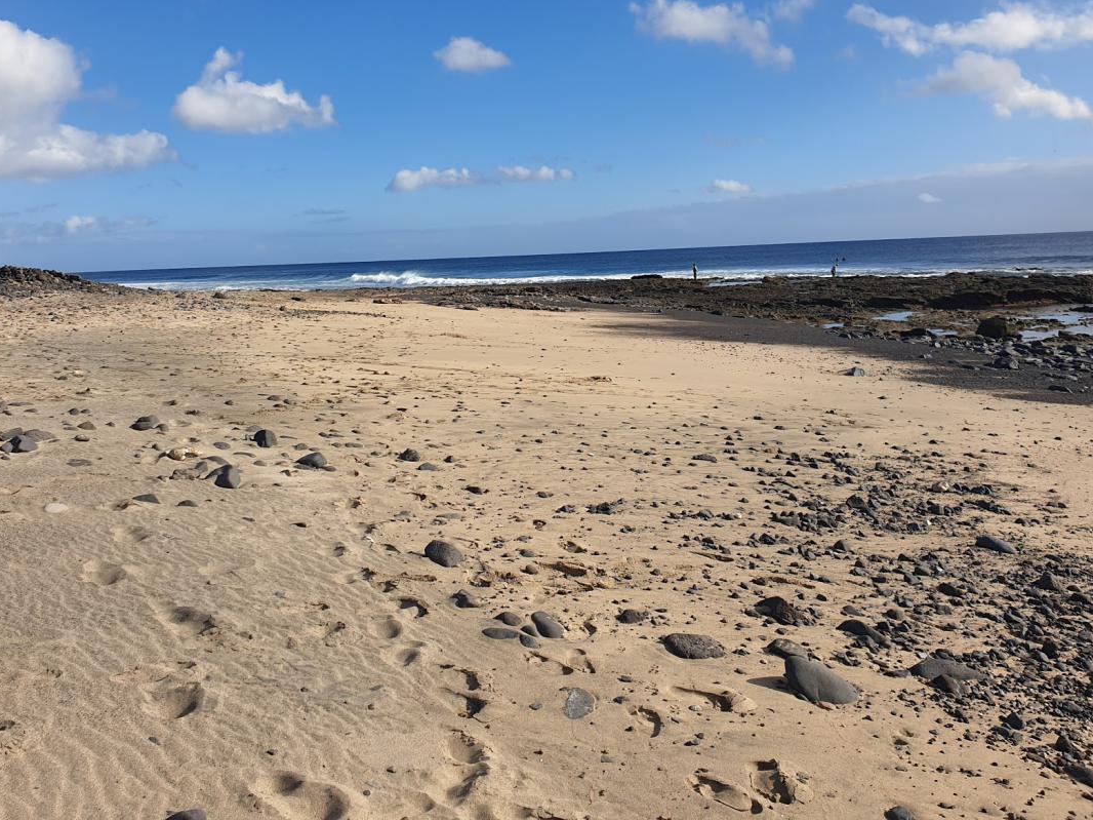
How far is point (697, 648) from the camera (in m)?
4.133
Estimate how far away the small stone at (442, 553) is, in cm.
507.4
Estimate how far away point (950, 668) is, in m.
4.043
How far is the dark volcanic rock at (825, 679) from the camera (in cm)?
381.4
